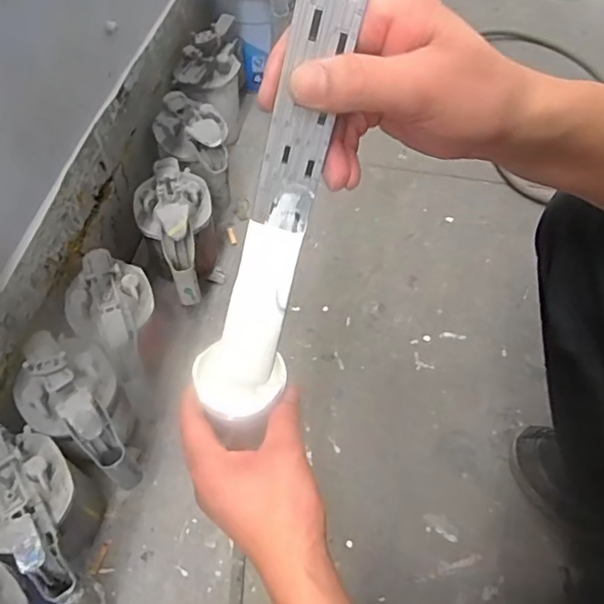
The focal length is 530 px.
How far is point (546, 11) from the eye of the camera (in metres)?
1.310

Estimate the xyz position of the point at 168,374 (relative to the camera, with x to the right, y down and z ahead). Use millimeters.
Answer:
(-199, 107, 757)

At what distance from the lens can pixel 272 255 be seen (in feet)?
1.015

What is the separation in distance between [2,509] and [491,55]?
0.558m

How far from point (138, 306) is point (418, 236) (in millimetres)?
485

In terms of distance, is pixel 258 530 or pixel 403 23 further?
pixel 258 530

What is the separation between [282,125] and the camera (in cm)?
27.1

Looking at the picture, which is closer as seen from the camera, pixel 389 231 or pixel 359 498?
pixel 359 498

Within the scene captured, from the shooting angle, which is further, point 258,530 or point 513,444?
point 513,444

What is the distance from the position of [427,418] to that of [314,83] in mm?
581

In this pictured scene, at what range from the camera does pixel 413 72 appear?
0.248 m

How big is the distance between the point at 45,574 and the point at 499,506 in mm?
525

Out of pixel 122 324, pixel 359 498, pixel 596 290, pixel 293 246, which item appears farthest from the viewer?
pixel 359 498

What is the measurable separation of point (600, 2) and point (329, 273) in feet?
3.467

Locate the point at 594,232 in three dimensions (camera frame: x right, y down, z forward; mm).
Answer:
(211, -51, 420)

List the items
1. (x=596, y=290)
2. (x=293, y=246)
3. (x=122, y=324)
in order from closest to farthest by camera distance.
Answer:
(x=293, y=246) < (x=596, y=290) < (x=122, y=324)

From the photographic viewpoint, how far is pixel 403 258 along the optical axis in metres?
0.887

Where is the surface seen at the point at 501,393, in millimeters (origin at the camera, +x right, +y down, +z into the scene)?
(270, 129, 776)

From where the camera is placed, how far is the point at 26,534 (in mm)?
472

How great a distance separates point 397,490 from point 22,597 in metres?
0.441

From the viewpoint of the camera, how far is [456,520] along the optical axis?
0.678 metres

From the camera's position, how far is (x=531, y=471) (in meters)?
0.690

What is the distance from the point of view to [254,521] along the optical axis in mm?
323
